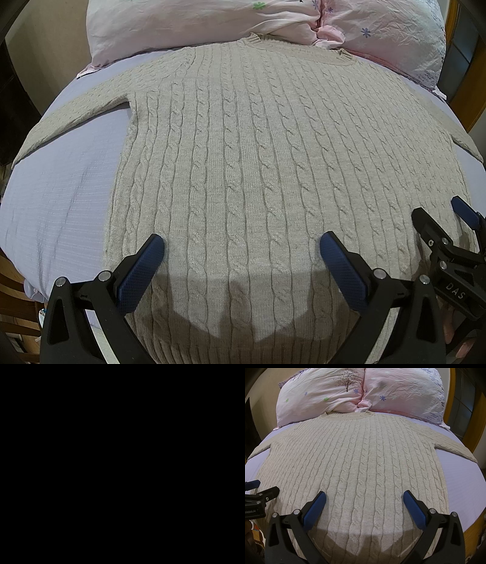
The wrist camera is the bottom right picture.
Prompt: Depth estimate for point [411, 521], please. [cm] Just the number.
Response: 8.9

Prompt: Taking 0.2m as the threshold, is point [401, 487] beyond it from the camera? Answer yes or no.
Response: no

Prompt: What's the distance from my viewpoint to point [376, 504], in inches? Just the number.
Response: 4.3

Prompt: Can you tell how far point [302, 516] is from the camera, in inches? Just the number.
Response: 2.4

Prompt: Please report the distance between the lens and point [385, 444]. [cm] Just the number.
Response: 18.4

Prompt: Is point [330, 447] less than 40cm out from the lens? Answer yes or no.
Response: yes

